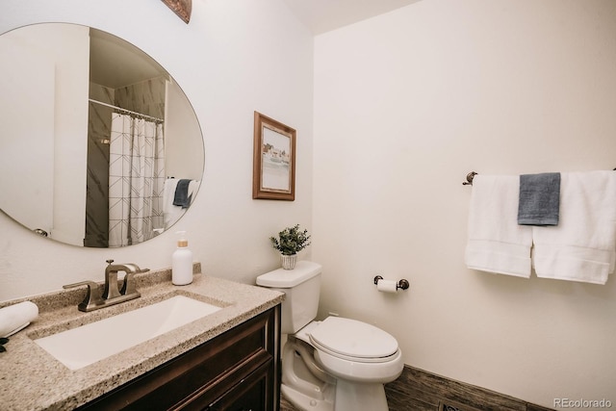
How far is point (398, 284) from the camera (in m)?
1.636
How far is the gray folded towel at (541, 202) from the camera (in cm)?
124.4
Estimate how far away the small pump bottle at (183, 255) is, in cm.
97.4
